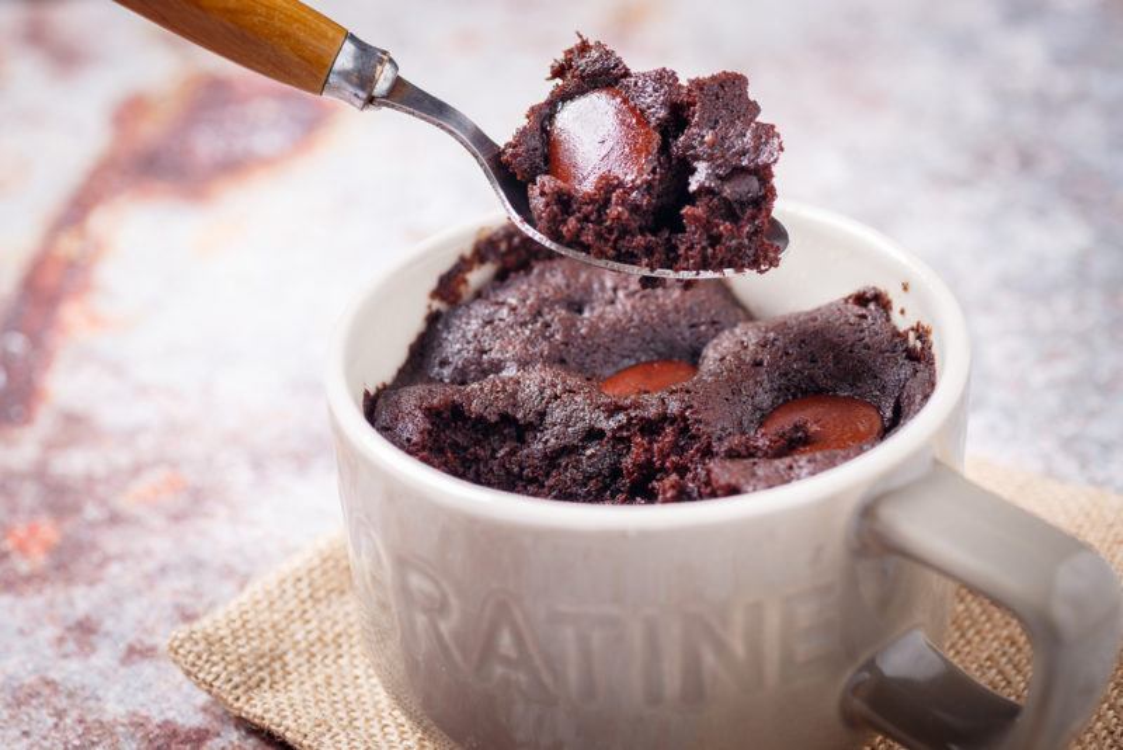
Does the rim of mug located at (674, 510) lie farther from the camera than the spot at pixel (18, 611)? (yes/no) no
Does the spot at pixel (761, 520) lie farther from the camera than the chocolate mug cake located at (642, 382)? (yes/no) no
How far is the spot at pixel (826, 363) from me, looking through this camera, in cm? 35.3
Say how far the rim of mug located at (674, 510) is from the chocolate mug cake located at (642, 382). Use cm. 7.1
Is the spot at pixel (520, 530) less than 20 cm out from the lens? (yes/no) no
